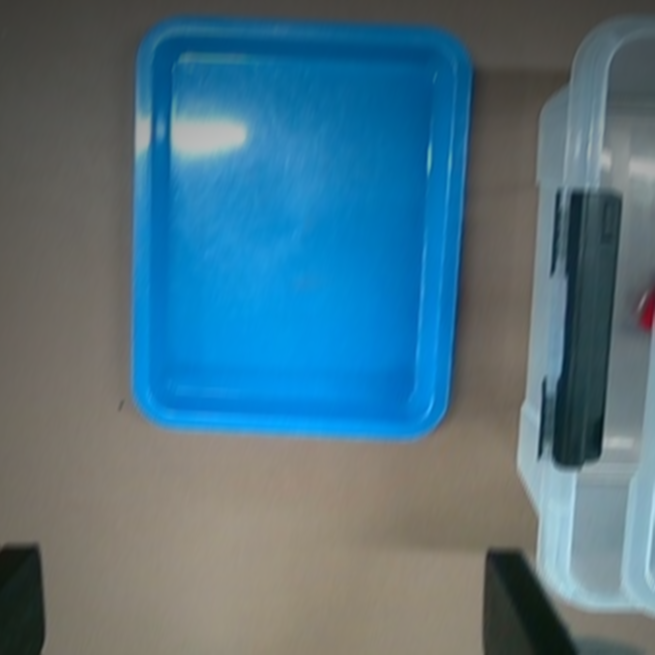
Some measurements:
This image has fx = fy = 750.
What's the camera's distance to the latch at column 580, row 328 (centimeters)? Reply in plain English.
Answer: 46.9 cm from the camera.
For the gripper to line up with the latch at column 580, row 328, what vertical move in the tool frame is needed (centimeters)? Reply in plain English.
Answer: You need 2.4 cm up.
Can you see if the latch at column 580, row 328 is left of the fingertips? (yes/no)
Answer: no
